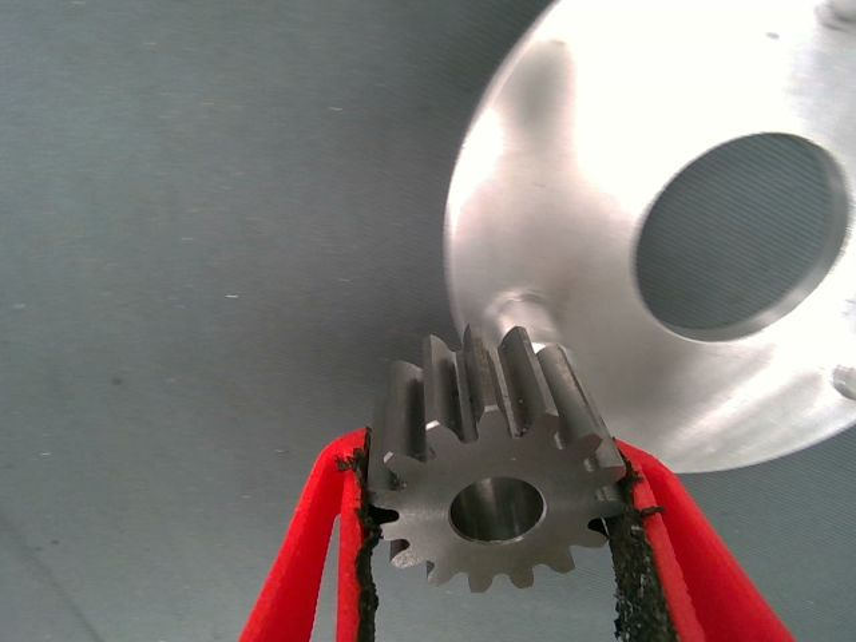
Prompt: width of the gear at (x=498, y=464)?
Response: roughly 3.6 cm

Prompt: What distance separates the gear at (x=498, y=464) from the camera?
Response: roughly 7.6 cm

